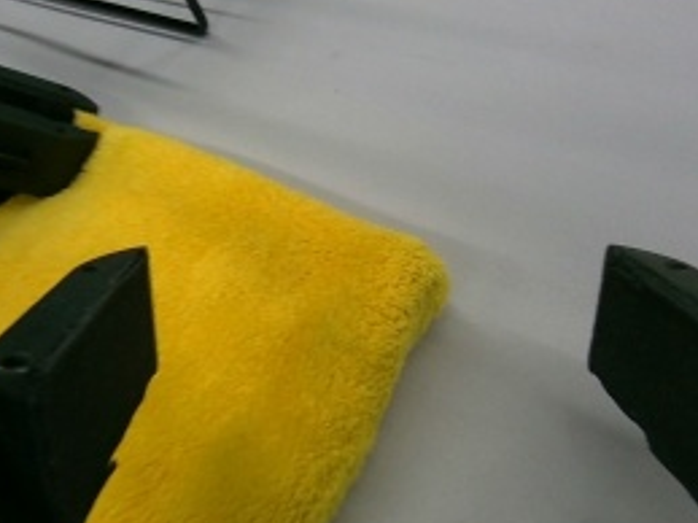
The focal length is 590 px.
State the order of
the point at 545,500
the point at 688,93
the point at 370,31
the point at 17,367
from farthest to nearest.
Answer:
the point at 370,31, the point at 688,93, the point at 545,500, the point at 17,367

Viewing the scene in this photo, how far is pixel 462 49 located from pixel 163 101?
4.05 inches

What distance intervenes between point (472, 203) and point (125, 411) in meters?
0.10

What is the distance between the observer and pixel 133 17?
0.23 m

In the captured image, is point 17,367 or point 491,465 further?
point 491,465

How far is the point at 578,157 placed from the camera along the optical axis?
15.2 cm

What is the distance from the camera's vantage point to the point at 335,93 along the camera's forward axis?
0.18 m

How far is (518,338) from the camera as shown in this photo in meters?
0.13

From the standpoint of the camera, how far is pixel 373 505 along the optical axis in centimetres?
11.7

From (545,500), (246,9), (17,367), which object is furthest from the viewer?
(246,9)

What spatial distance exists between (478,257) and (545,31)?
85 millimetres

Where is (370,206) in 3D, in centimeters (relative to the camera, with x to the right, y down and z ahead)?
(0.6, -1.5, 15.7)

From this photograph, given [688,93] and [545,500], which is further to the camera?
[688,93]

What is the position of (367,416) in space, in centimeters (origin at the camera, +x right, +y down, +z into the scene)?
(0.4, 3.0, 11.7)

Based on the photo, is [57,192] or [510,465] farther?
[57,192]

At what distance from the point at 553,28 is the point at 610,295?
4.71 inches

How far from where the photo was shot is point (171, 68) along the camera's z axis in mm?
210

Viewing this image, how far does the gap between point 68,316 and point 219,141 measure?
0.12 metres

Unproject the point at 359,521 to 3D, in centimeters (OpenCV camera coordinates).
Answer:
(0.2, 5.1, 11.6)

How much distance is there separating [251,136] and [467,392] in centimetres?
10.3

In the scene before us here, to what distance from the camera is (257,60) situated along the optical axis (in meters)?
0.20

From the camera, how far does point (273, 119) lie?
18.3 centimetres

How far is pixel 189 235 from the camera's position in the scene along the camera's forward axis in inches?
5.75
